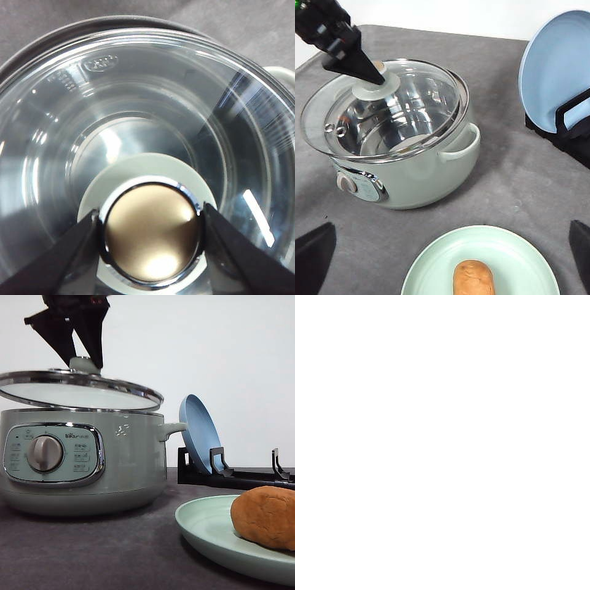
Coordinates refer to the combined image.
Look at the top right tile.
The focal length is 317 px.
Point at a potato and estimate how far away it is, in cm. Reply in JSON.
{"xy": [474, 292], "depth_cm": 36.8}
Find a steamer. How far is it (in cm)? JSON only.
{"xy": [412, 164], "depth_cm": 44.2}
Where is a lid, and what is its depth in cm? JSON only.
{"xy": [390, 111], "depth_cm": 60.8}
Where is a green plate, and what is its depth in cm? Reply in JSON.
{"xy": [517, 270], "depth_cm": 42.9}
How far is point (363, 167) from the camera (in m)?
0.45
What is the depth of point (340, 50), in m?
0.41
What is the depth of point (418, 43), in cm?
92.4
